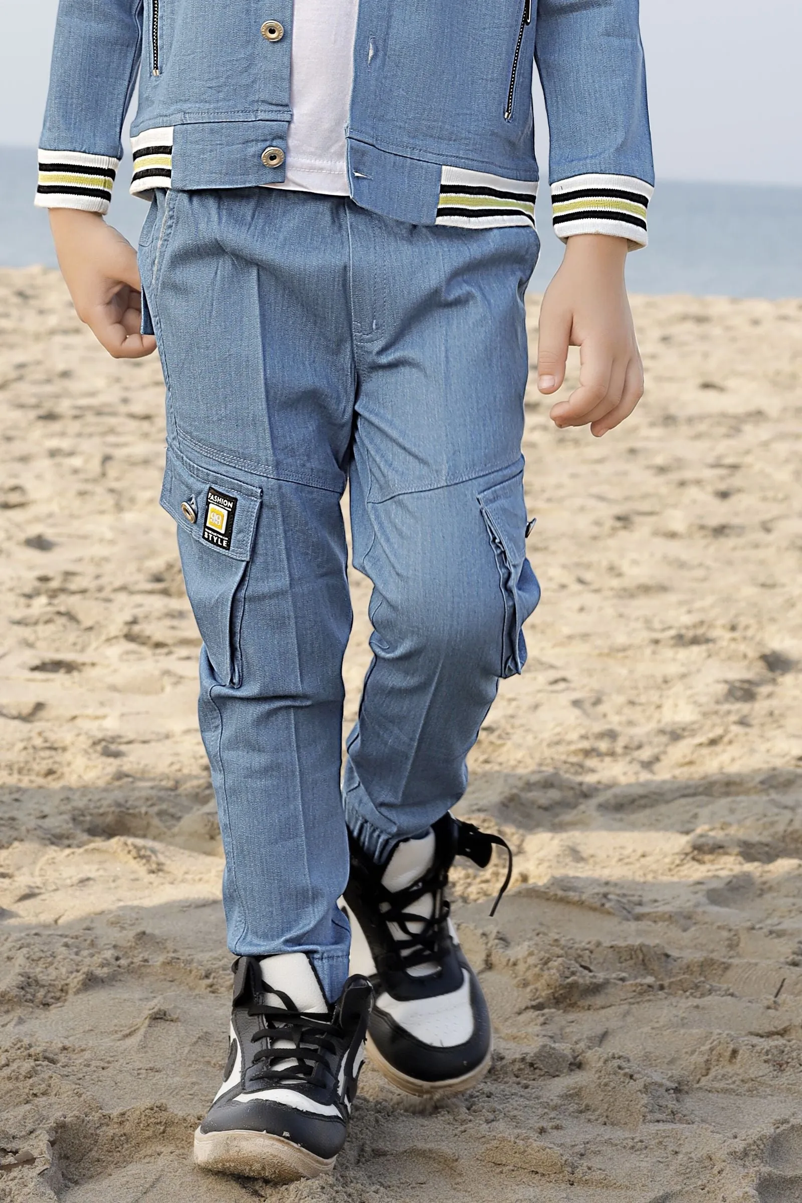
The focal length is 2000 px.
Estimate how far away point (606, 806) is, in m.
2.02
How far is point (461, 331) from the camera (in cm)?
129.7
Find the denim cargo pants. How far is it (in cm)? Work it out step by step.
Pixel: (266, 519)
Edges: (332, 994), (338, 200)
Apparent size = √((338 − 332)² + (994 − 200)²) = 794 px
Physical size ≈ 52.3 cm
Distance from the camera = focal length × physical size / apparent size = 2000 × 52.3 / 794 = 131.7 cm
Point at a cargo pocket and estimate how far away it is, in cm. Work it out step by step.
Pixel: (214, 554)
Edges: (202, 469), (231, 683)
Apparent size = √((231 − 202)² + (683 − 469)²) = 216 px
Physical size ≈ 14.4 cm
Distance from the camera = focal length × physical size / apparent size = 2000 × 14.4 / 216 = 133.3 cm
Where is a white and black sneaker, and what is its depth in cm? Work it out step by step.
Pixel: (421, 961)
Edges: (409, 841), (430, 1093)
Apparent size = √((430 − 409)² + (1093 − 841)²) = 253 px
Physical size ≈ 19.2 cm
Distance from the camera = focal length × physical size / apparent size = 2000 × 19.2 / 253 = 151.8 cm
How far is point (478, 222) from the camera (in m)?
1.31
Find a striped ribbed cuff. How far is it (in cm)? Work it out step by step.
Pixel: (601, 207)
Edges: (552, 202), (644, 211)
Apparent size = √((644 − 552)² + (211 − 202)²) = 92 px
Physical size ≈ 6.1 cm
Distance from the camera = focal length × physical size / apparent size = 2000 × 6.1 / 92 = 132.6 cm
